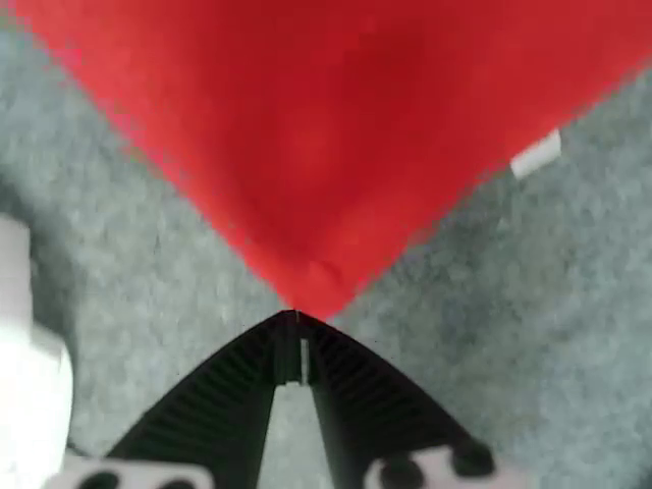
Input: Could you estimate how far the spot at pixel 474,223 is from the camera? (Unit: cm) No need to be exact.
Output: Around 15 centimeters.
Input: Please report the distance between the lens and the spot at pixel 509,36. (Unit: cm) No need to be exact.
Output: Around 13 centimeters.
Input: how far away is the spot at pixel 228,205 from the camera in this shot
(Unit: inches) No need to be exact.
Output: Around 6 inches.
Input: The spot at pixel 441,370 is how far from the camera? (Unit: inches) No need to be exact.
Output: Around 7 inches.
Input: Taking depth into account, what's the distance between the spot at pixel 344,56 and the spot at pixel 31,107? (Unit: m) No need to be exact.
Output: Around 0.09 meters.
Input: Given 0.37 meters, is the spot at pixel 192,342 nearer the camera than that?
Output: Yes.
